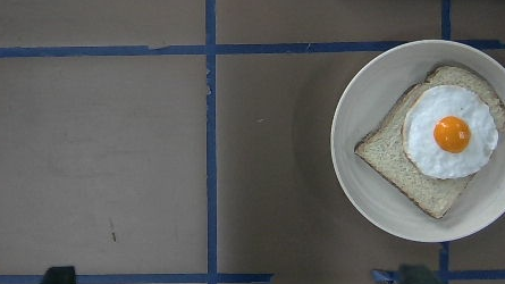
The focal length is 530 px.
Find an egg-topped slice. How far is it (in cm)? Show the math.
Pixel: (449, 128)
Endpoints: (416, 101), (482, 166)
Size in pixels = √((482 - 416)² + (166 - 101)²) = 93 px
Physical size ≈ 9.1 cm
Distance = focal length × physical size / size in pixels = 530 × 9.1 / 93 = 51.9 cm
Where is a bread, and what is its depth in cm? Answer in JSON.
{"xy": [434, 195], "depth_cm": 51.9}
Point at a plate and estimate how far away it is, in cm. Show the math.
Pixel: (404, 66)
Endpoints: (432, 40), (432, 241)
Size in pixels = 241 - 40 = 201 px
Physical size ≈ 19.9 cm
Distance = focal length × physical size / size in pixels = 530 × 19.9 / 201 = 52.5 cm
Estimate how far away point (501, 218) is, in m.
0.541
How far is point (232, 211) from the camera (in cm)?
54.5
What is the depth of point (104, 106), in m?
0.543
